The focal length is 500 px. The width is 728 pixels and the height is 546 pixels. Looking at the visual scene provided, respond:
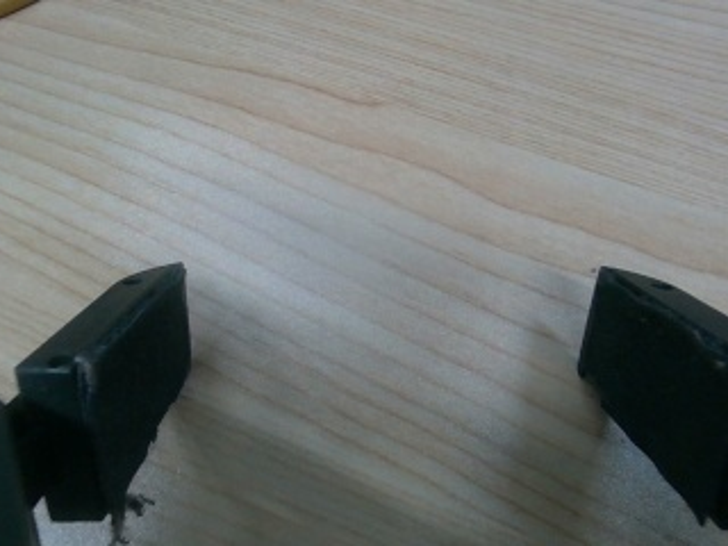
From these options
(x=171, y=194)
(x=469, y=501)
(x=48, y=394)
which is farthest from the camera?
(x=171, y=194)

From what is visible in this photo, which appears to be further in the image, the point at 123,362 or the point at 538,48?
the point at 538,48

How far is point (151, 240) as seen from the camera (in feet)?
0.45

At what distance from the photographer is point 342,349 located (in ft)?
0.42

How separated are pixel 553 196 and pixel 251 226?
87mm

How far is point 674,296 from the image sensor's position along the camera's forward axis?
0.08m

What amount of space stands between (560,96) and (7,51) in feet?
0.61

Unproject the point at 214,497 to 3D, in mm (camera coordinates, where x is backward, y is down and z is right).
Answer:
(-112, 52, -34)

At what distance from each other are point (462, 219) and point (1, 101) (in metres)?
0.15

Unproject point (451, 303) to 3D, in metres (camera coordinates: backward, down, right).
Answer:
(-0.132, 0.008, 0.023)

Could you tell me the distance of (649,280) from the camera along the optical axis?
3.50 inches

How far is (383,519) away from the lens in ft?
0.38

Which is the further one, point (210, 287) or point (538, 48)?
point (538, 48)

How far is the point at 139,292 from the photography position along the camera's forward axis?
81mm

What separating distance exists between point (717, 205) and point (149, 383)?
0.15 m

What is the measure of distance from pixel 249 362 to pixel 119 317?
0.06m

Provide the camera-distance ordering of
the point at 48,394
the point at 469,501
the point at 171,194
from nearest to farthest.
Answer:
the point at 48,394, the point at 469,501, the point at 171,194

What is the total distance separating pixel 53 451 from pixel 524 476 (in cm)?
9.9

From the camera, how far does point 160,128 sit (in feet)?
0.50

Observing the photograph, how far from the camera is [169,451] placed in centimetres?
10.2

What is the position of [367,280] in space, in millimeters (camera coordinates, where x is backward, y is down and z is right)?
(-134, 2, 1)

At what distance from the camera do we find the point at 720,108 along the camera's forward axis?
6.25 inches

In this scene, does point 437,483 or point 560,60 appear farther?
point 560,60
